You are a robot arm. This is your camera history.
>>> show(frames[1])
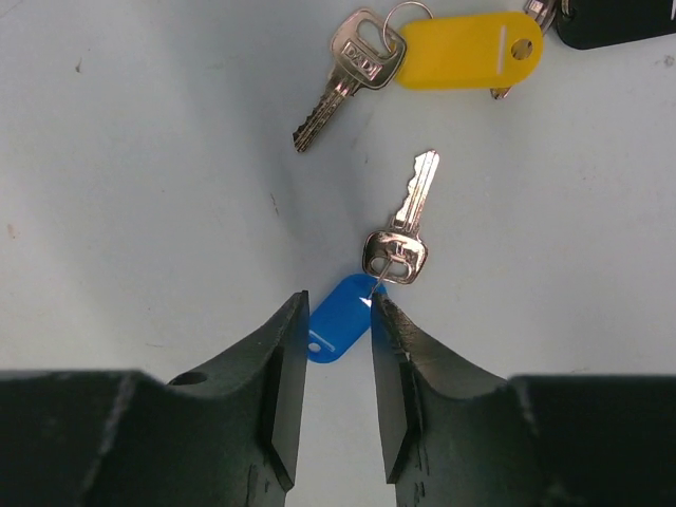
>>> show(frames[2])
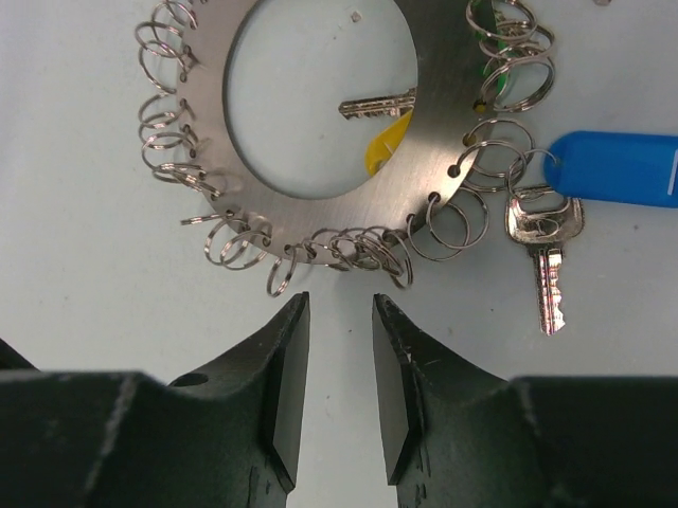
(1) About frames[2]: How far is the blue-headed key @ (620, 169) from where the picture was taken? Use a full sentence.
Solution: The blue-headed key @ (620, 169) sits 132 mm from the camera.
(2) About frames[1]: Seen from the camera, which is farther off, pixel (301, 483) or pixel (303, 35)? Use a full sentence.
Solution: Ranking pixel (301, 483) and pixel (303, 35) by depth, the farther comes out as pixel (301, 483).
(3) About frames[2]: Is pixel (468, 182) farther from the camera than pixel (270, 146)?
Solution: No
